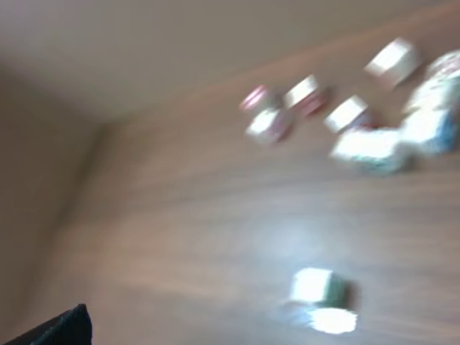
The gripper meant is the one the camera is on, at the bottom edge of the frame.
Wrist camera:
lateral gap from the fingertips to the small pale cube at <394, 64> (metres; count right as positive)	+0.121
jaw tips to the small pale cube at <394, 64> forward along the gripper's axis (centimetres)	37.2
